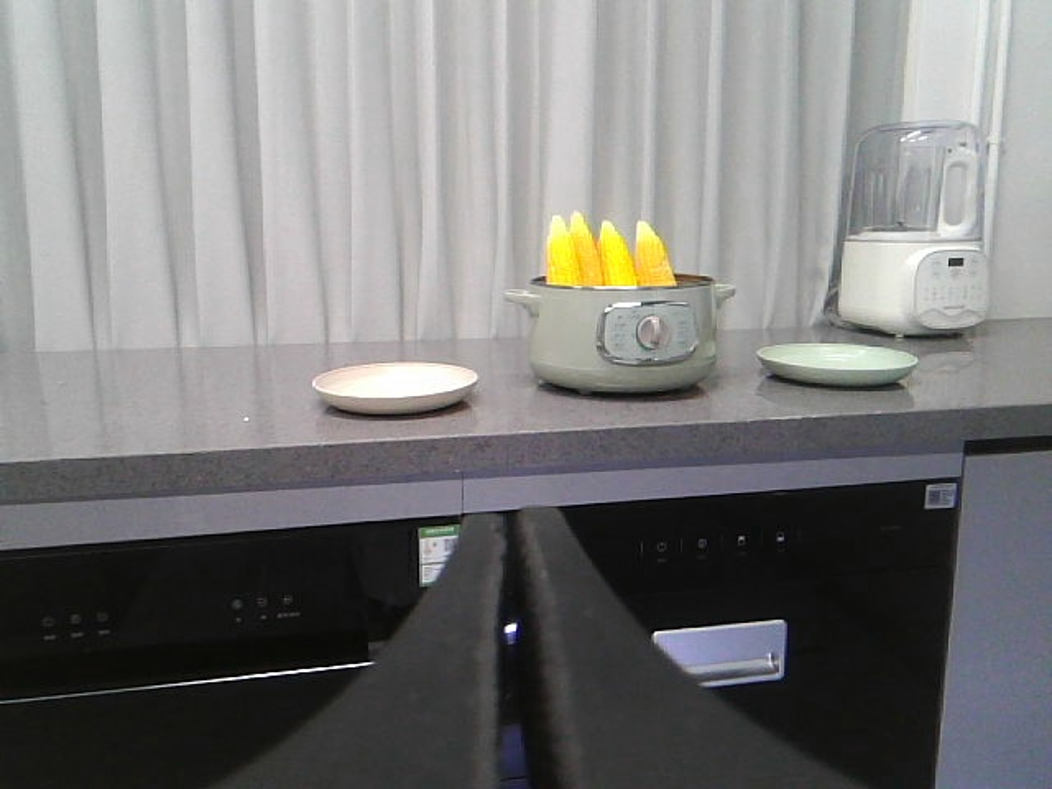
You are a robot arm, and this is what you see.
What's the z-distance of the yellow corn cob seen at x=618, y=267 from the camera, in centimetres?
110.9
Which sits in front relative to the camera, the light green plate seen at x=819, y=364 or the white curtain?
light green plate
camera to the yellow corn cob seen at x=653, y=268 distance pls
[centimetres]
108.7
